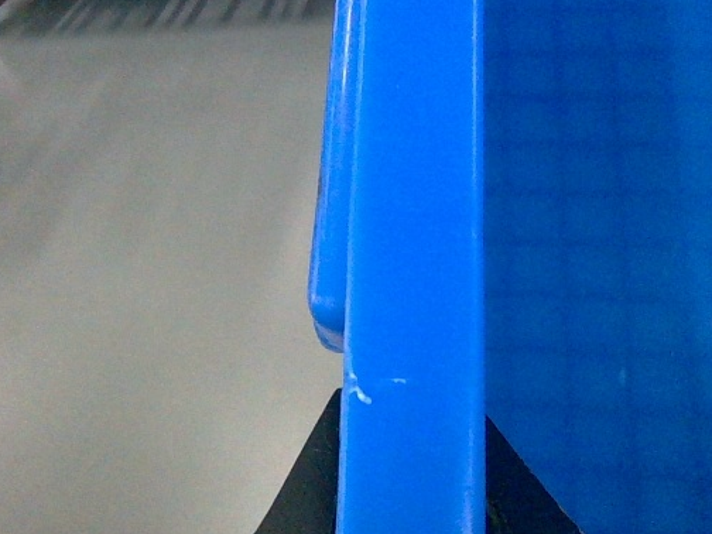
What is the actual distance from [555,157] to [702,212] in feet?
0.19

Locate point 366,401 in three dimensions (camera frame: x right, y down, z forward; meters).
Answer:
(0.001, 0.015, 0.064)

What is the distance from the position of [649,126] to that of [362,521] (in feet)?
0.73

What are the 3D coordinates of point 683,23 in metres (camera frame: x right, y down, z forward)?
(0.134, -0.100, 0.237)

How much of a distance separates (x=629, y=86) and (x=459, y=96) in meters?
0.20

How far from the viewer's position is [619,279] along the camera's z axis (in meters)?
0.22

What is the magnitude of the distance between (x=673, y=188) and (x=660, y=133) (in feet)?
0.08

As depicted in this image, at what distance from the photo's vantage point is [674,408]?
20.3cm

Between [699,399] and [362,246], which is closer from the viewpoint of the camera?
[362,246]

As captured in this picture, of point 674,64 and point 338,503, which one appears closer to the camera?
point 338,503

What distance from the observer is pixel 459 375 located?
64mm

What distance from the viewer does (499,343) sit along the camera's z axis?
0.22 metres

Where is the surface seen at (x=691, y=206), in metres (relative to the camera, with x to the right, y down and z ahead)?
(0.128, -0.023, 0.221)

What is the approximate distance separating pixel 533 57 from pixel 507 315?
110 millimetres

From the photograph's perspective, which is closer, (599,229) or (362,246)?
(362,246)

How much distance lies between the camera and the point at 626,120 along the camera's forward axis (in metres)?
0.23

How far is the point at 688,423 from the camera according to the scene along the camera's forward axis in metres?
0.20

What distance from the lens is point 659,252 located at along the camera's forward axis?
0.716 feet

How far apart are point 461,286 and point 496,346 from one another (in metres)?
0.16

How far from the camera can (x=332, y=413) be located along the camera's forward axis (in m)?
0.08

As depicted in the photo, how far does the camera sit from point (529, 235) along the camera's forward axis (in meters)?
0.23
